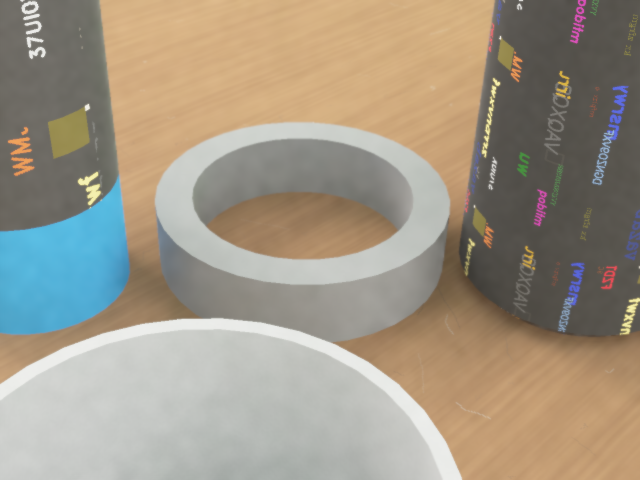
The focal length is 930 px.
[request] Tell which is farther away: point x=337, y=40 or point x=588, y=238. Tell me briefly.
[reply] Measured from the camera, the farther of point x=337, y=40 and point x=588, y=238 is point x=337, y=40.
[request] Is point x=538, y=400 more in the foreground than point x=84, y=461?
[reply] No
[request] In this image, is point x=485, y=259 over 40 centimeters away from the camera?
[reply] No
[request] Out of point x=629, y=88 and point x=274, y=358, which one is the farther away? Tell me briefly.
[reply] Depth comparison of point x=629, y=88 and point x=274, y=358: the farther is point x=629, y=88.
[request] How far does point x=84, y=461 sit from point x=588, y=238? Tell me briefly.
[reply] The actual distance between point x=588, y=238 and point x=84, y=461 is close to 16.2 centimeters.
